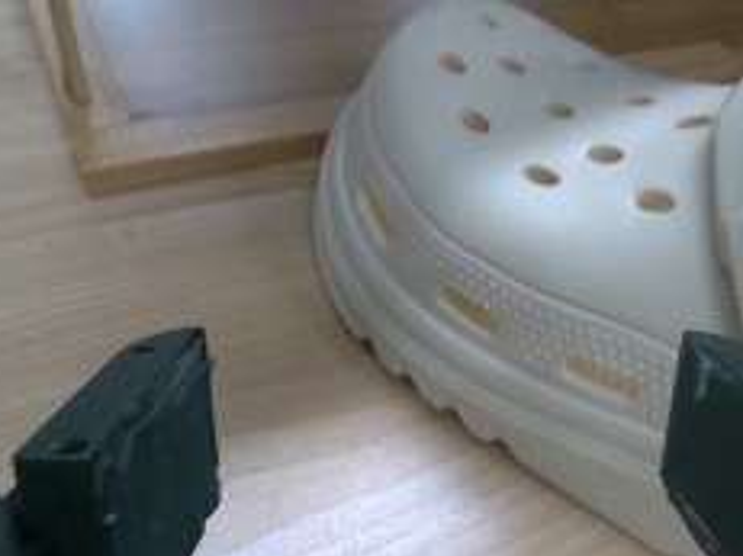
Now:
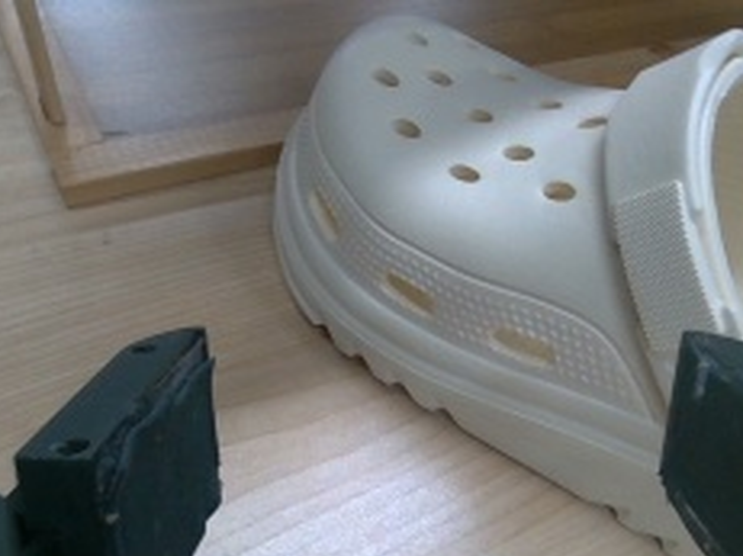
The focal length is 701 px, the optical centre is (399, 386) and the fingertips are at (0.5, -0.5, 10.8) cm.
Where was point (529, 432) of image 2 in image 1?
[593, 470]
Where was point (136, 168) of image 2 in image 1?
[165, 155]
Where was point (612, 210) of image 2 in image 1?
[724, 227]
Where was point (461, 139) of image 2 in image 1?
[537, 136]
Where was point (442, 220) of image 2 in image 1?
[513, 228]
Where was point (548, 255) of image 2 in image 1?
[639, 275]
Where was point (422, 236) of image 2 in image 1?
[490, 245]
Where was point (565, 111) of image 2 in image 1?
[657, 109]
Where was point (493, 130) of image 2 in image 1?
[574, 126]
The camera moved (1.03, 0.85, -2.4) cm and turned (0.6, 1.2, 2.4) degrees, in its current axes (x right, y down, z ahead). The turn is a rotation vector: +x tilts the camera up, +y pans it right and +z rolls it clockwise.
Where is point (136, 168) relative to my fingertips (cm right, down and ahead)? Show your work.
In image 1: (165, 155)
Lens distortion: small
Corrected for the turn = (165, 155) rotated by (-0.6, -1.2, -2.4) degrees = (140, 172)
Shift in x = 140 - 136 = 4 px, too small to triangulate
Estimated depth ≈ 25.2 cm
Right of the camera = (x - centre x) * depth / focal length = (136 - 399) * 25.2 / 701 = -9.5 cm
Down from the camera = (y - centre y) * depth / focal length = (168 - 386) * 25.2 / 701 = -7.8 cm
From the fingertips = (right, down, depth) - fingertips = (-9.5, -7.8, 25.2) - (0.5, -0.5, 10.8) = (-10.0, -7.3, 14.4) cm
Between the fingers? no
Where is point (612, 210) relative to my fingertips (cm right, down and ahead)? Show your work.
In image 1: (724, 227)
Lens distortion: small
Corrected for the turn = (724, 227) rotated by (-0.6, -1.2, -2.4) degrees = (699, 223)
Shift in x = 699 - 612 = 87 px
Pixels from centre = 699 - 399 = 300 px
Depth = (focal length * move right - pixels from centre * move ahead) / shift = (701 * 1.03 - 300 * (-2.4)) / 87 = (722.03 - (-720)) / 87 = 1442.03 / 87 = 16.6 cm
Right of the camera = (x - centre x) * depth / focal length = (612 - 399) * 16.6 / 701 = 5.0 cm
Down from the camera = (y - centre y) * depth / focal length = (210 - 386) * 16.6 / 701 = -4.2 cm
From the fingertips = (right, down, depth) - fingertips = (5.0, -4.2, 16.6) - (0.5, -0.5, 10.8) = (4.5, -3.7, 5.8) cm
Between the fingers? no
